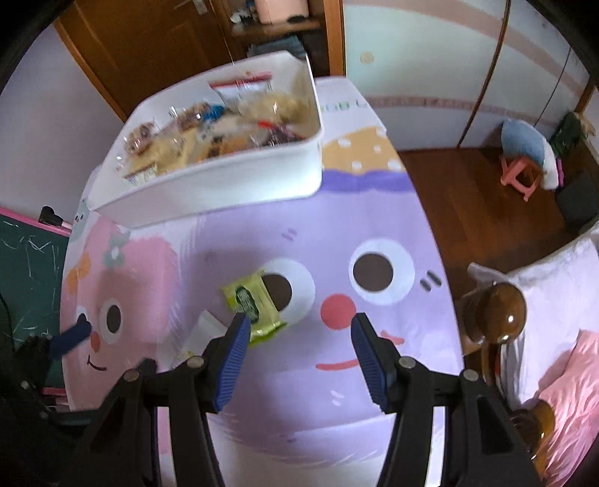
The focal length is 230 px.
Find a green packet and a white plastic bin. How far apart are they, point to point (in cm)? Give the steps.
Green packet: at (248, 296), depth ≈ 20.6 cm
White plastic bin: at (285, 171), depth ≈ 19.9 cm
Difference in the image plane ≈ 12.0 cm
Depth difference = 20.6 − 19.9 = 0.7 cm
Total distance = √(difference in the image plane² + depth difference²) = √(12.0² + 0.7²) = 12.0 cm
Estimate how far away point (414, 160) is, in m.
1.041
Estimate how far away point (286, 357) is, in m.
0.200
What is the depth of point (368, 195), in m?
0.241
